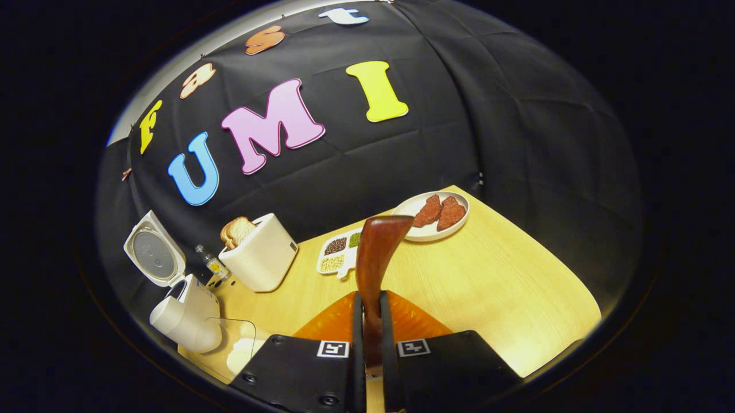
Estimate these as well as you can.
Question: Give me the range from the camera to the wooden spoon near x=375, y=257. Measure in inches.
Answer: The depth is 4.2 in.

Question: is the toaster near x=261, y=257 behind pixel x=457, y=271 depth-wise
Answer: Yes.

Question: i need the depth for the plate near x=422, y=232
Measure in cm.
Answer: I'd say 37.8 cm.

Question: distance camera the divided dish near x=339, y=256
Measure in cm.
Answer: Looks like 42.3 cm.

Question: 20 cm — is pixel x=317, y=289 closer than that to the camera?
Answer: No.

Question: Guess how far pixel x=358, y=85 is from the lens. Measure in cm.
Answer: I'd estimate 49.3 cm.

